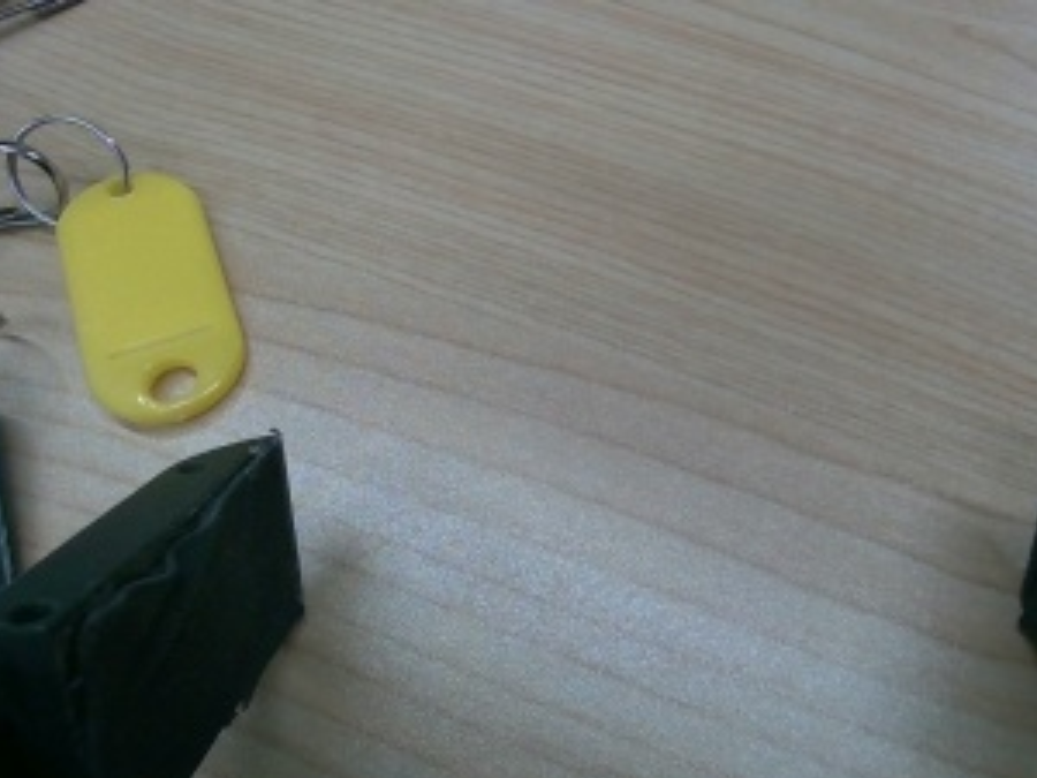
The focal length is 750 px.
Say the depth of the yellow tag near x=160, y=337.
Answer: approx. 11.1 cm
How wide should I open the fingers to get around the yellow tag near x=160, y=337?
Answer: approx. 2.1 cm
